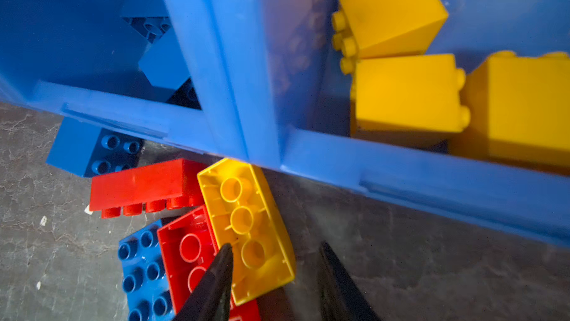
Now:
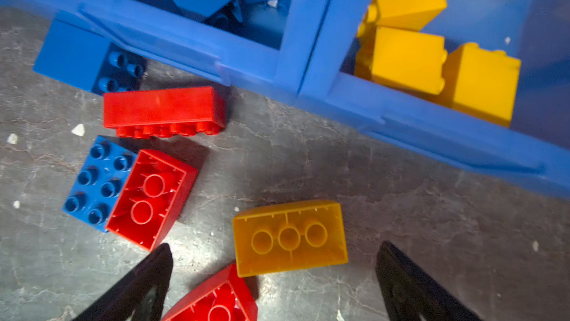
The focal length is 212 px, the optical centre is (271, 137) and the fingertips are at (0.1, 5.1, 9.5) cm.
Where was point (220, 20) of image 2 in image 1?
[192, 89]
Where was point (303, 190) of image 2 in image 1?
[305, 270]
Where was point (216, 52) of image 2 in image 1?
[164, 128]
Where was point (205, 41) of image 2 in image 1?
[155, 118]
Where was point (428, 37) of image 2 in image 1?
[429, 59]
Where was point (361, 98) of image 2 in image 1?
[329, 160]
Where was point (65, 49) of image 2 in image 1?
[69, 140]
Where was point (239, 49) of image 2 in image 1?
[184, 121]
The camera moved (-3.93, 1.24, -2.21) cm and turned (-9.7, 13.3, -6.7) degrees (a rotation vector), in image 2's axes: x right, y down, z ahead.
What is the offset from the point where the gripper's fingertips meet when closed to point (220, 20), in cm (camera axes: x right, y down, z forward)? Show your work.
Match in image 1: (192, 89)
Lens distortion: small
Without the rotation = (192, 89) rotated by (9.7, -13.3, 6.7) degrees = (132, 26)
Disparity in x = 132 − 220 = -88 px
Pixels from centre = 132 − 271 = -139 px
Depth = (focal length × move right − pixels from centre × move ahead) / disparity = (212 × (-3.93) − (-139) × (-2.21)) / (-88) = (-833.16 − 307.19) / (-88) = -1140.35 / (-88) = 13.0 cm
Right of the camera ≈ -3.1 cm
Down from the camera ≈ -6.7 cm
From the fingertips = (right, down, depth) − fingertips = (-3.1, -6.7, 13.0) − (0.1, 5.1, 9.5) = (-3.2, -11.8, 3.5) cm
Between the fingers? no
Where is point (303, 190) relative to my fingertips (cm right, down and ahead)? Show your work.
Match in image 1: (305, 270)
Lens distortion: small
Without the rotation = (305, 270) rotated by (9.7, -13.3, 6.7) degrees = (242, 224)
Disparity in x = 242 − 303 = -61 px
Pixels from centre = 242 − 271 = -29 px
Depth = (focal length × move right − pixels from centre × move ahead) / disparity = (212 × (-3.93) − (-29) × (-2.21)) / (-61) = (-833.16 − 64.09) / (-61) = -897.25 / (-61) = 14.7 cm
Right of the camera ≈ 2.2 cm
Down from the camera ≈ 3.4 cm
From the fingertips = (right, down, depth) − fingertips = (2.2, 3.4, 14.7) − (0.1, 5.1, 9.5) = (2.1, -1.7, 5.2) cm
Between the fingers? no
